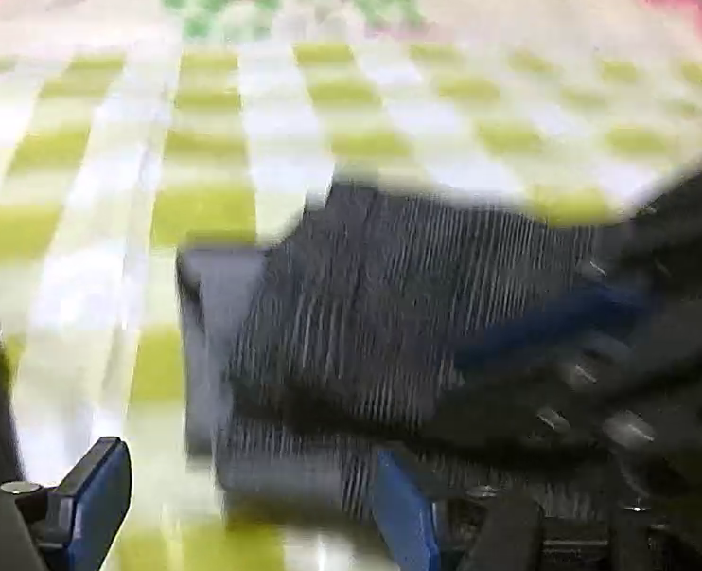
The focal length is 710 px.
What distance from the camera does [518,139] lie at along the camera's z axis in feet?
1.636

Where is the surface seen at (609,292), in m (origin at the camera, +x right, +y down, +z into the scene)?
(0.063, 0.002, 0.165)

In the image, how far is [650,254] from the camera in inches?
6.32

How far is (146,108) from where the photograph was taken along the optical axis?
50.6 cm

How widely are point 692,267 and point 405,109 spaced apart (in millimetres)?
403

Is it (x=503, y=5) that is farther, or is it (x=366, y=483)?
(x=503, y=5)

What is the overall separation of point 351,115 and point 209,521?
37.4 centimetres

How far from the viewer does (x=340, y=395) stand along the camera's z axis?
7.87 inches

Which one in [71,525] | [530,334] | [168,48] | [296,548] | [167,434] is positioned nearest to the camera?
[71,525]

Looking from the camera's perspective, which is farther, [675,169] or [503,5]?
[503,5]

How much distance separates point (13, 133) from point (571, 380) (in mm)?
438

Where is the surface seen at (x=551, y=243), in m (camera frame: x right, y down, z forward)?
(0.084, -0.017, 0.288)

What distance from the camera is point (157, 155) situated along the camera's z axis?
43.0cm

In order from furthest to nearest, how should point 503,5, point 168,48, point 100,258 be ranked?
point 503,5 > point 168,48 > point 100,258

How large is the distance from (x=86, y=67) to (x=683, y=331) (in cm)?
61.0

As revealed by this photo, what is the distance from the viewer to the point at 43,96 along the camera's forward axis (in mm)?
507

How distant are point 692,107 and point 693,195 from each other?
1.757 feet

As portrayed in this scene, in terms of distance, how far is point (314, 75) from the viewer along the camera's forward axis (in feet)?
1.986

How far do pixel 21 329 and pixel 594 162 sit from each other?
0.380 metres

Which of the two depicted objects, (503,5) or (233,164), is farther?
(503,5)

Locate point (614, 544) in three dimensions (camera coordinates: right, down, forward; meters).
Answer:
(0.037, 0.035, 0.088)

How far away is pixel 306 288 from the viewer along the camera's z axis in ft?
0.780

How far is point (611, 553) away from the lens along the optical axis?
0.087 metres
